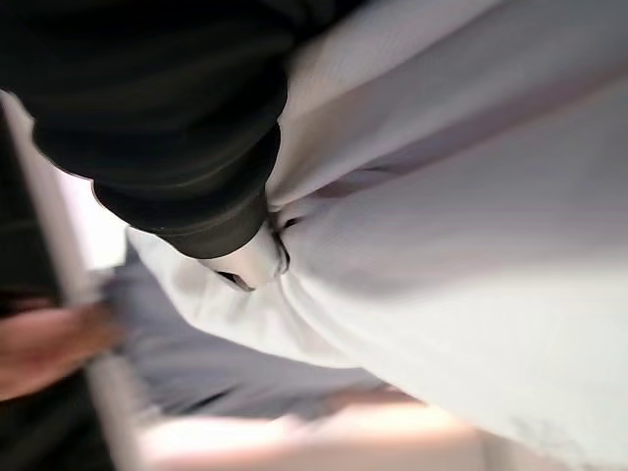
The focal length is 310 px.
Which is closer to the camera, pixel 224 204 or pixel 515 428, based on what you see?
pixel 224 204

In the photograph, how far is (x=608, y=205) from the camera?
0.084m

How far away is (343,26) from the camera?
0.221 ft

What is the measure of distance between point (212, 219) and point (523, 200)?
0.085 m

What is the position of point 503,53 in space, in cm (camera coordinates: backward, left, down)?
(-7.3, -4.8, -4.7)

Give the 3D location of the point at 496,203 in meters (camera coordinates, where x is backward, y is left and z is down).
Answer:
(-0.087, -0.055, -0.013)

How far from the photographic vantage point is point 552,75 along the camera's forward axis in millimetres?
76

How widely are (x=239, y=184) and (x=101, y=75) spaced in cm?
2.8

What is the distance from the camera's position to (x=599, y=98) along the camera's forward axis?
0.259 feet

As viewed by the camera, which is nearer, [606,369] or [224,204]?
[224,204]

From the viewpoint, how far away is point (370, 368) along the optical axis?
0.375 feet

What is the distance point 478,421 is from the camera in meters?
0.112

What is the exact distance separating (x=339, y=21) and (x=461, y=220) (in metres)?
0.058

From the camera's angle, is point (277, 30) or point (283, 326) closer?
point (277, 30)

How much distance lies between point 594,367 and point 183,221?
0.403 ft

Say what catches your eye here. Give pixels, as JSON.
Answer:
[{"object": "cloth", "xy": [462, 216]}]

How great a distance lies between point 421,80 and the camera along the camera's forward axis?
78mm

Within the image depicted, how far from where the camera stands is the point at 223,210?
61 millimetres
